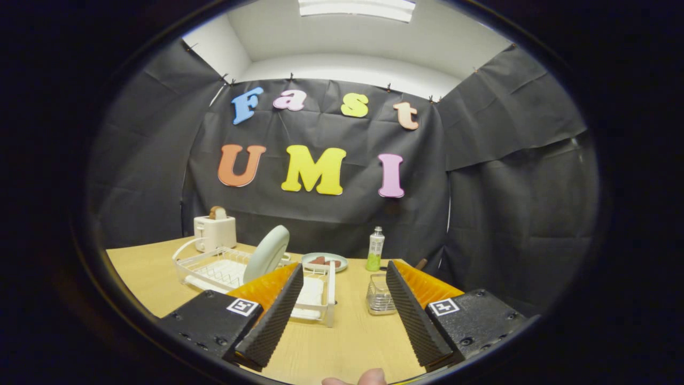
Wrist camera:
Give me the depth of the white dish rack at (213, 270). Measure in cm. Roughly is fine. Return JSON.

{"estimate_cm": 37}

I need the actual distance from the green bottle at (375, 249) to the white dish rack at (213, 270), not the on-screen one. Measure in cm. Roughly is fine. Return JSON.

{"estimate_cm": 61}

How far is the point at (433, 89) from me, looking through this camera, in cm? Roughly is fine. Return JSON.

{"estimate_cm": 117}

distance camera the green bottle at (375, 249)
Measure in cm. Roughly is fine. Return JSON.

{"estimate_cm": 65}

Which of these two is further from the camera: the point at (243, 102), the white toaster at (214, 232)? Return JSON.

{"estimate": "point at (243, 102)"}

